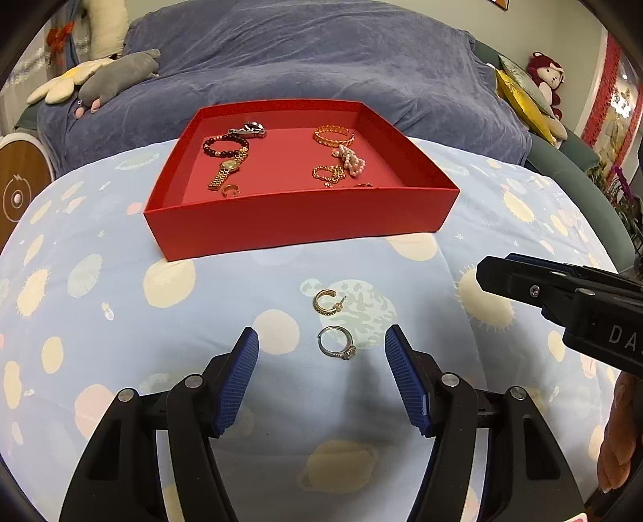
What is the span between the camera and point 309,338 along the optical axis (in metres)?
0.14

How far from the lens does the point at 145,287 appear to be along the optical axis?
0.15m

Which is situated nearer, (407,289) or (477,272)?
(477,272)

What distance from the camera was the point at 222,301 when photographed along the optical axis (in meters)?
0.15

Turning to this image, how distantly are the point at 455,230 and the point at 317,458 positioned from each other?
227 mm

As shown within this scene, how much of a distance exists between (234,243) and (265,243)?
22 millimetres

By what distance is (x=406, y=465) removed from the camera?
0.10 m

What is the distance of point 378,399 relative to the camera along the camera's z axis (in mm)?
125

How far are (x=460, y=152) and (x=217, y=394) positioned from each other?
489 millimetres

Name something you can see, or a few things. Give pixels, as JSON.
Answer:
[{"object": "silver ring", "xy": [336, 347]}]

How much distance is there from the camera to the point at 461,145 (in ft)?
2.54

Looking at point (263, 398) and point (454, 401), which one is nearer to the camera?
point (454, 401)

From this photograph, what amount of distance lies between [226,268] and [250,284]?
0.02 m

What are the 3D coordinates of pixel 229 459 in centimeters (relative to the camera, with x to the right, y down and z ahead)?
(-4.9, 9.9, 9.5)

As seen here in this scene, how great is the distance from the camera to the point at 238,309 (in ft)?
0.49

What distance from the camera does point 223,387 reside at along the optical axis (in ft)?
0.24

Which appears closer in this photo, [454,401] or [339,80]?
[454,401]

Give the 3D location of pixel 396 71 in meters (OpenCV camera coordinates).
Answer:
(0.327, -0.886, 0.809)
